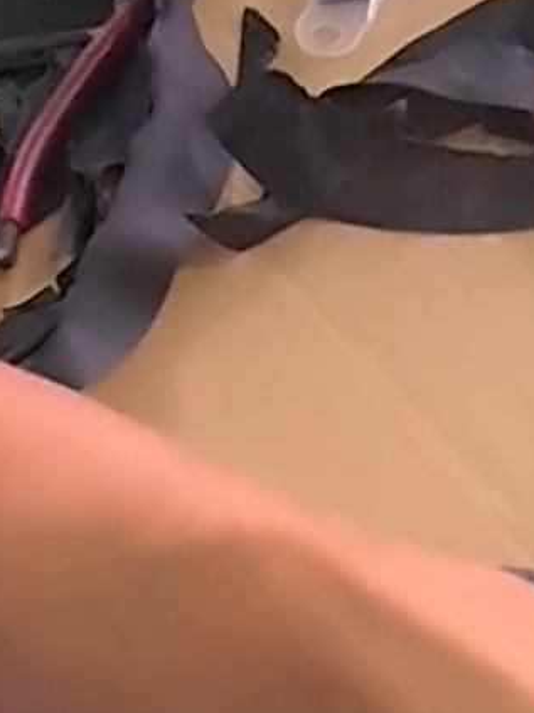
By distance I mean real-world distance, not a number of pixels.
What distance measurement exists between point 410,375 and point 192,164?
92mm

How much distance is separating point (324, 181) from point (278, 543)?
18.4cm

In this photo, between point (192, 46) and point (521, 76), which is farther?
point (192, 46)

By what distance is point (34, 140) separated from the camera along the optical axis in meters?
0.348

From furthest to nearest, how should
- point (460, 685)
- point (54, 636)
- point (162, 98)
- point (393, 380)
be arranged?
point (162, 98) > point (393, 380) > point (54, 636) > point (460, 685)

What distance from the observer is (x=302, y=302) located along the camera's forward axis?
0.314 m

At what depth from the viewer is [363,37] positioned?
365mm

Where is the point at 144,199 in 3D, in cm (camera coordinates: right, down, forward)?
(-3.5, -4.4, 32.1)

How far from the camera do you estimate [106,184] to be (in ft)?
1.074

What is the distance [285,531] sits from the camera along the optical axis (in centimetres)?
15.8

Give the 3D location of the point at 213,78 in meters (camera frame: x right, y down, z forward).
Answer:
(-0.017, -0.089, 0.363)

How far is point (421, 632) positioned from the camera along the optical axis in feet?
0.480

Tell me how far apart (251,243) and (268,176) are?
0.067ft

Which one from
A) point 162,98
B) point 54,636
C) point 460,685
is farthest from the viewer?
point 162,98

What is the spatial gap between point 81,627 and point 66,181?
19.6cm

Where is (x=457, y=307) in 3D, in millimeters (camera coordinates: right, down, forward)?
(54, -14, 311)

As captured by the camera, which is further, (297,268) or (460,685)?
(297,268)

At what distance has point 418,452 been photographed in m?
0.299

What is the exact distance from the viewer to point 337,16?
37.1cm

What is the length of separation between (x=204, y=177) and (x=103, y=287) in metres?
0.049

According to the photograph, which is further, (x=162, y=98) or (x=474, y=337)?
(x=162, y=98)

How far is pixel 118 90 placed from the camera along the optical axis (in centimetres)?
35.3

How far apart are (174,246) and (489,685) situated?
0.651ft
